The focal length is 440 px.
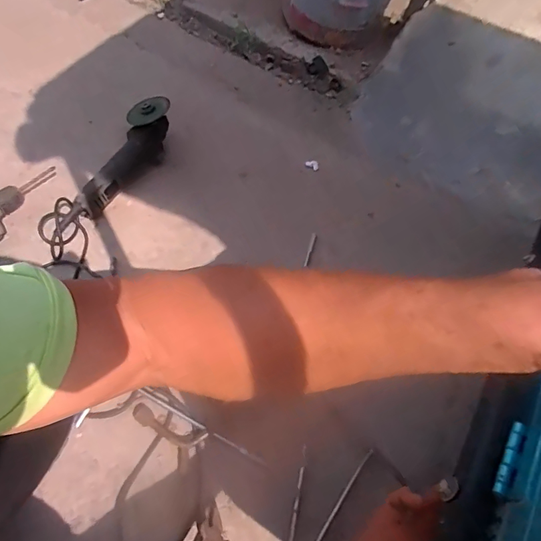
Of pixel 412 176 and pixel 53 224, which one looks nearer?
pixel 53 224

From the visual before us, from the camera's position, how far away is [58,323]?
0.22m

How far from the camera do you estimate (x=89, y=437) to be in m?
0.63

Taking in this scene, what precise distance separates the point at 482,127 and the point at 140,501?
1.02 metres

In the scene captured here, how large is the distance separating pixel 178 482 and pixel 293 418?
7.91 inches

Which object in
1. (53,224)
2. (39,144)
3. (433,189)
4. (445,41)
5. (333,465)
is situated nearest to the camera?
(333,465)

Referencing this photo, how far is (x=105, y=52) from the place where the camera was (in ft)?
3.69

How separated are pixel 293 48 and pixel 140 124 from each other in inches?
22.66

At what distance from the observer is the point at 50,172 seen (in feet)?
2.83

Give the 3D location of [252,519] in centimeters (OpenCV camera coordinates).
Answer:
(-3.1, 36.2, 62.7)

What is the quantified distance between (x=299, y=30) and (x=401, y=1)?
0.45 metres

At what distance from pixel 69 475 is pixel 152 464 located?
124mm

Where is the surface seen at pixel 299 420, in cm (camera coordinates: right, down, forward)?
(3.9, 23.4, 68.6)

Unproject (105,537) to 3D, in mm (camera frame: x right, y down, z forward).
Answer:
(-236, 380, 580)

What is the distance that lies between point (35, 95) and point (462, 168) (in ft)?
3.34

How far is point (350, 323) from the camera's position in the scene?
9.61 inches

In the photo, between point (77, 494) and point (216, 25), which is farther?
point (216, 25)

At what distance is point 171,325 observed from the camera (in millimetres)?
262

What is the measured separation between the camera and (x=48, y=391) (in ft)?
0.71

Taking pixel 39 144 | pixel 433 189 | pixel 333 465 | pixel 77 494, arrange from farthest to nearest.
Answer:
pixel 433 189 → pixel 39 144 → pixel 333 465 → pixel 77 494

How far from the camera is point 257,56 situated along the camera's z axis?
48.77 inches

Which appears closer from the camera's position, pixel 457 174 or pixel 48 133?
pixel 48 133

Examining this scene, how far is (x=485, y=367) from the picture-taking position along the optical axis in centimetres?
22.5
